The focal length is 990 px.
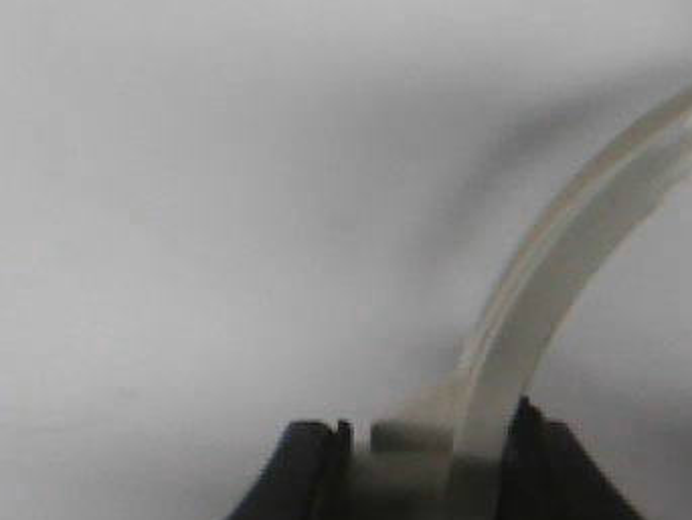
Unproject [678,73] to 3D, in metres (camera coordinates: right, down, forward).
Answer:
(0.061, -0.034, 0.177)

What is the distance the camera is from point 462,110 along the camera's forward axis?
18.1 cm

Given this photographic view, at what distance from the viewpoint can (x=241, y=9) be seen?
183 millimetres

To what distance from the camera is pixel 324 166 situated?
0.602ft

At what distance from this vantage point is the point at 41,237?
0.189 m

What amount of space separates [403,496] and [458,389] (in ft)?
0.051

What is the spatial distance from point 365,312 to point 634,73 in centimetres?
6.6

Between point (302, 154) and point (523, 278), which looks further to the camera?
point (302, 154)

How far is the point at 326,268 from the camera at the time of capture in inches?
7.28

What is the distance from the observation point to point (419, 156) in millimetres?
182

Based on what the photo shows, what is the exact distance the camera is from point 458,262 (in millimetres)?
183

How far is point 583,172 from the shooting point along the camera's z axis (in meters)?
0.127

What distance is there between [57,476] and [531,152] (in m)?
0.107

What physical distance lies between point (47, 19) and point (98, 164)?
0.028 m

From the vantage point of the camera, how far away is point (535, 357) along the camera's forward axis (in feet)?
0.390

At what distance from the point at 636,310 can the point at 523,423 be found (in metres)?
0.068

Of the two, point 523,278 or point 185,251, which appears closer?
point 523,278

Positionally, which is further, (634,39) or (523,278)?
(634,39)

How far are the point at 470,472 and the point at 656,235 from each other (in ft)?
0.258

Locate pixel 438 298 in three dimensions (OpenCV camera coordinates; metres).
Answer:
(0.017, 0.007, 0.184)

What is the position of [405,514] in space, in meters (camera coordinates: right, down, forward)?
(0.007, 0.031, 0.122)
